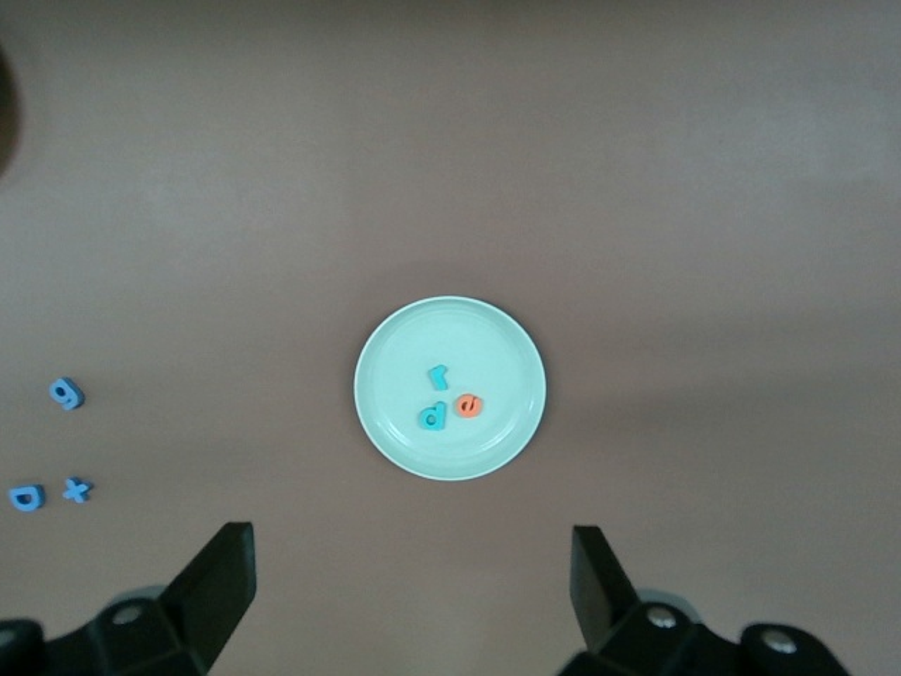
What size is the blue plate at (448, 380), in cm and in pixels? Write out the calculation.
Actual size ≈ 19.7 cm
Edge pixels: (355, 387), (545, 387)
Size in pixels = 545 − 355 = 190 px
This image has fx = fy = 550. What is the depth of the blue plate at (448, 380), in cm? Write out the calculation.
Depth = focal length × actual size ÷ size in pixels = 550 × 19.7 ÷ 190 = 57.0 cm
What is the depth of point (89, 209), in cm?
55.9
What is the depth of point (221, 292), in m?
0.573
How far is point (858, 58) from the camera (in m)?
0.522
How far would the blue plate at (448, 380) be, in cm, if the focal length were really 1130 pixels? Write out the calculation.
Depth = focal length × actual size ÷ size in pixels = 1130 × 19.7 ÷ 190 = 117.2 cm
